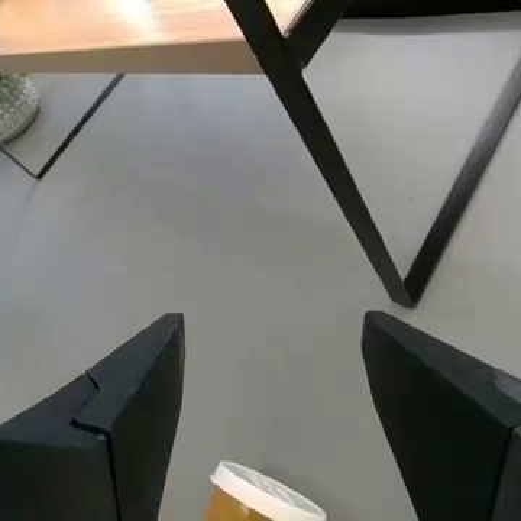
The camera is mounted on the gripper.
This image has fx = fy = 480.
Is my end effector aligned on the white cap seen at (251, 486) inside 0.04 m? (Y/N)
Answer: N
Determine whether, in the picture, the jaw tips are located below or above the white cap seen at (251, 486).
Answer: In the picture, the jaw tips are above the white cap seen at (251, 486).
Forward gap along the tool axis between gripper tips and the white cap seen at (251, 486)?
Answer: The approach-axis offset between the TCP and the white cap seen at (251, 486) is 3.8 cm.
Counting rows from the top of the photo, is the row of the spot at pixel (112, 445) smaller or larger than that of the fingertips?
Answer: The row number is larger for the spot at pixel (112, 445).
